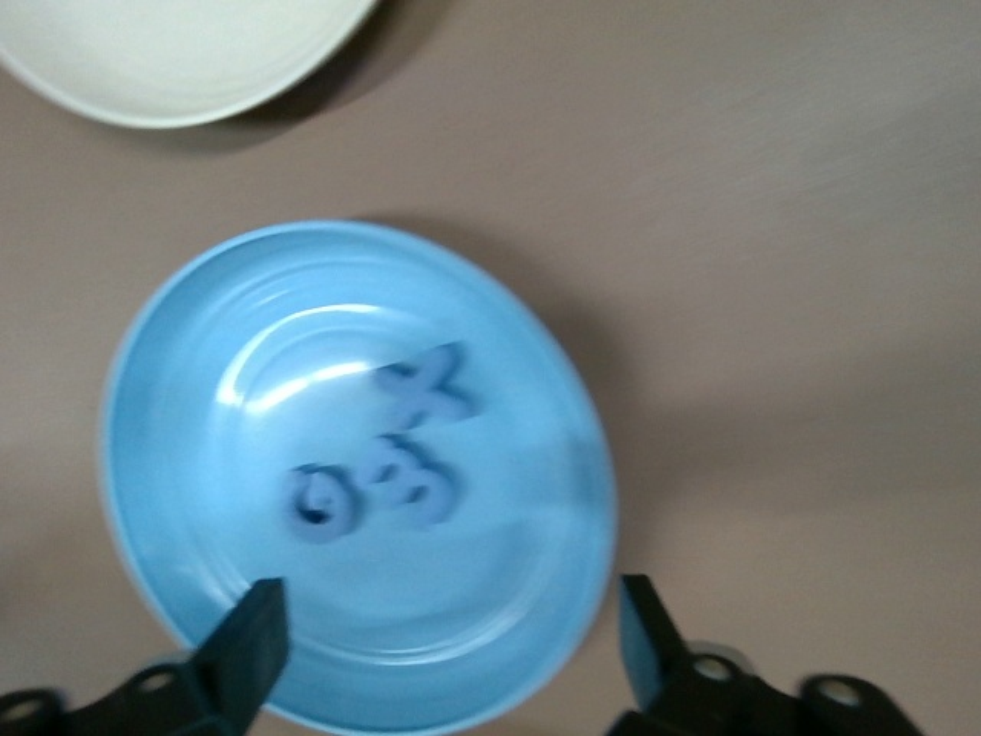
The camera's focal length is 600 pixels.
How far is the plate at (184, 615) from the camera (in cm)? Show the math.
Actual size ≈ 19.3 cm
Opposite edges: (101, 478), (613, 478)
Size in the image = 613 - 101 = 512 px
Depth = focal length · actual size / size in the image = 600 · 19.3 / 512 = 22.6 cm
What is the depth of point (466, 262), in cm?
20.9
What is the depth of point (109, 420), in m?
0.222
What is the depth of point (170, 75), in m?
0.214
